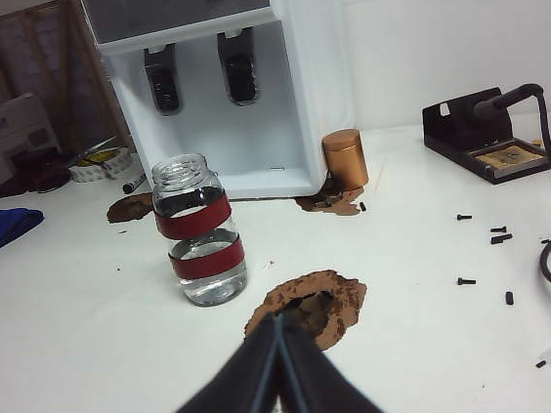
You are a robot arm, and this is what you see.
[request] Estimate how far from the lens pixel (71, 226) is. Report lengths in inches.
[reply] Around 25.3 in.
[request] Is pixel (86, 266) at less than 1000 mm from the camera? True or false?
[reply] True.
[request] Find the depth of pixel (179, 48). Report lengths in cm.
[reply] Around 53.9 cm.
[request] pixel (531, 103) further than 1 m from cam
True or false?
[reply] False.
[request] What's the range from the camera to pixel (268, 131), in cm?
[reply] Around 57.8 cm.
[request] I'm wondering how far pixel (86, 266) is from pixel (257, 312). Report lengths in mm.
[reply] Around 252 mm.
